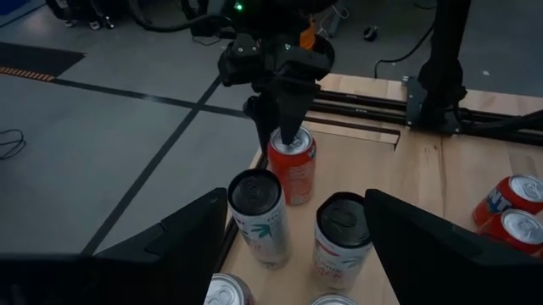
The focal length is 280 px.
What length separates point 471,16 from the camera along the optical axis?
2705 millimetres

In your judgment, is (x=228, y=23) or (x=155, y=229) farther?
(x=228, y=23)

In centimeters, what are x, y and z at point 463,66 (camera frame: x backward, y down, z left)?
(-221.6, -72.5, -155.2)

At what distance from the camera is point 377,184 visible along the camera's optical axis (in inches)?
17.29

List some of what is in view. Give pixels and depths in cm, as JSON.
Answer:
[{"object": "cans", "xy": [259, 213], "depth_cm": 25.5}]

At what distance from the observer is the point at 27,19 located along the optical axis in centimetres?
369.5

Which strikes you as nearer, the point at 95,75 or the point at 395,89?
the point at 395,89

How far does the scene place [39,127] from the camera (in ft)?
7.13

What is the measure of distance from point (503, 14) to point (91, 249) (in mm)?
3943

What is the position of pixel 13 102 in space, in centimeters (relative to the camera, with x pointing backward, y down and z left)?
(-242.2, -46.7, 231.1)

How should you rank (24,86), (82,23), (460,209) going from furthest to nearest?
(82,23)
(24,86)
(460,209)

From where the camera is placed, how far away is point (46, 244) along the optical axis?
4.941 ft

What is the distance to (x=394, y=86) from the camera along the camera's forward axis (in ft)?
2.65

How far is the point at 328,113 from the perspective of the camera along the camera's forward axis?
0.76m

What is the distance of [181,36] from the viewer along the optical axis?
3.00 m

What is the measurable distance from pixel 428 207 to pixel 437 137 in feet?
0.69

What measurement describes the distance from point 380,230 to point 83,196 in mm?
2032

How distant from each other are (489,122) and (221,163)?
142.0 cm
